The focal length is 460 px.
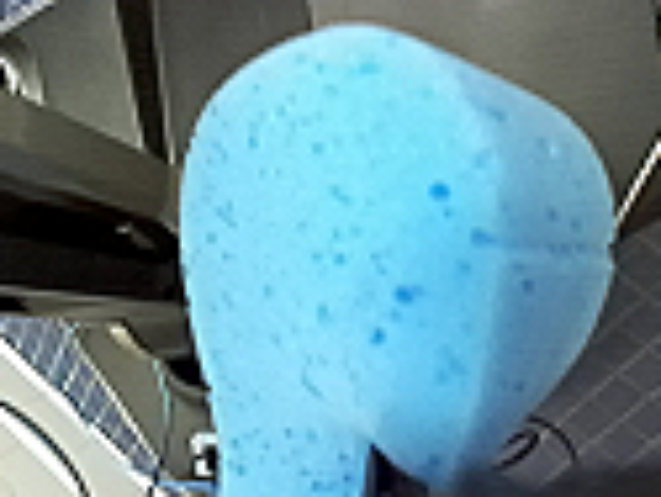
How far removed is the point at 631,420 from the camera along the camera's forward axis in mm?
645

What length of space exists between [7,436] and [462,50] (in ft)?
3.682

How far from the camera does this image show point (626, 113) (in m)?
0.296

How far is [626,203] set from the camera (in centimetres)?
30.2

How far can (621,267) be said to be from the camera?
595mm

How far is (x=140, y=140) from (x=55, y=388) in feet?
2.974

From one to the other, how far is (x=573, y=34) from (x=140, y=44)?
0.381 m

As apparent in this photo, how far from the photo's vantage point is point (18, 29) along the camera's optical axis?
0.489 meters

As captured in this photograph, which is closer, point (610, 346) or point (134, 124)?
point (134, 124)

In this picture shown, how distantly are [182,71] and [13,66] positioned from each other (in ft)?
0.620

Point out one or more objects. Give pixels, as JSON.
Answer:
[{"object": "bright blue sponge", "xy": [404, 267]}]

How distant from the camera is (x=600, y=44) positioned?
0.295 m

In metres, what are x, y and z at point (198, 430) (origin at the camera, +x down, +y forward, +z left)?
(0.188, 0.472, 0.136)

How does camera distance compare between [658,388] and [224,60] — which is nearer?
[224,60]

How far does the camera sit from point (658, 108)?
28.9 centimetres

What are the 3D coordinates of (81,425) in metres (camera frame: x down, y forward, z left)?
(0.410, 1.058, 0.573)

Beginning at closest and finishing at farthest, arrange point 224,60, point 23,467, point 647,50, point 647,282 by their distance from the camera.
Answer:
1. point 647,50
2. point 224,60
3. point 647,282
4. point 23,467

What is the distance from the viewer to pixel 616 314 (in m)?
0.615
